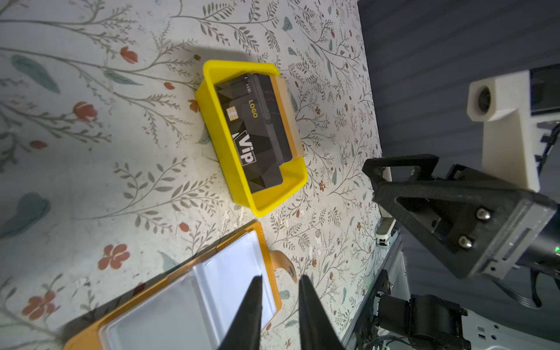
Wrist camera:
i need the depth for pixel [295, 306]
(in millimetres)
about 262 mm

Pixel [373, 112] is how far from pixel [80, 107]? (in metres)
about 0.627 m

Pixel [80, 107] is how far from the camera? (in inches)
about 5.1 in

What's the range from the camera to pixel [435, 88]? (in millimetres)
about 536 mm

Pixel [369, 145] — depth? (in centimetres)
about 53.0 cm

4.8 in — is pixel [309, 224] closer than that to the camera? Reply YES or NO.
NO

